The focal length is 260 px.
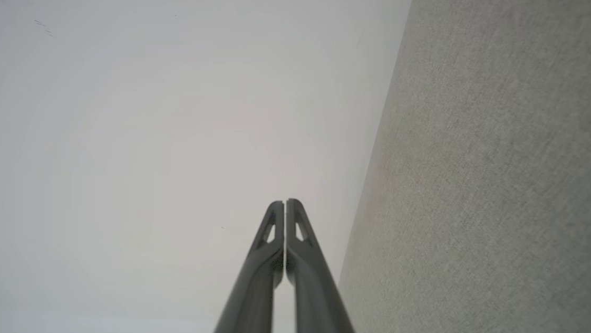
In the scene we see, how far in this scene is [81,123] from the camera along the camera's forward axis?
498 mm

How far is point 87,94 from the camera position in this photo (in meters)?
0.474

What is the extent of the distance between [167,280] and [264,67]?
63.0cm

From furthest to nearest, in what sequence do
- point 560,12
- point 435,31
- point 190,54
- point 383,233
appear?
point 190,54 > point 383,233 > point 435,31 > point 560,12

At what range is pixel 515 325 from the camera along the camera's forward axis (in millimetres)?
157

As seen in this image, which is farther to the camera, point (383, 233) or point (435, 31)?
point (383, 233)

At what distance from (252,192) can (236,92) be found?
0.778 feet

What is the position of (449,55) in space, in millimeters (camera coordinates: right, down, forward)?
(131, -94, 224)

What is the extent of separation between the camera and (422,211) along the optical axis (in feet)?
0.840

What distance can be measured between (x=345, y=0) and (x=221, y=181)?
1.465 feet

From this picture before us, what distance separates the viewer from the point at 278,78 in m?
0.511

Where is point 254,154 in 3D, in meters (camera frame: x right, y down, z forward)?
(-0.091, -0.027, 0.574)

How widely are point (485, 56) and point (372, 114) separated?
381 mm

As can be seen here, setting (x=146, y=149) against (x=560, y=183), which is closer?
(x=560, y=183)

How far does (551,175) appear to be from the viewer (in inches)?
5.45

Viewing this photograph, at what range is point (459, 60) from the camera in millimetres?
210

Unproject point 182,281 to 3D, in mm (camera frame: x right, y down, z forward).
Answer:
(-321, 326, 717)

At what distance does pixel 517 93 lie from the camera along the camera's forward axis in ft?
0.517

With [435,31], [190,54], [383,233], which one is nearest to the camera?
[435,31]

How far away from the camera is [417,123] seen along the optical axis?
273mm

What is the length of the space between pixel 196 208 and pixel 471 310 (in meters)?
0.567

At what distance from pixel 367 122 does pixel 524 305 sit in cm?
45.2

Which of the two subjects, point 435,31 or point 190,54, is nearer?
point 435,31
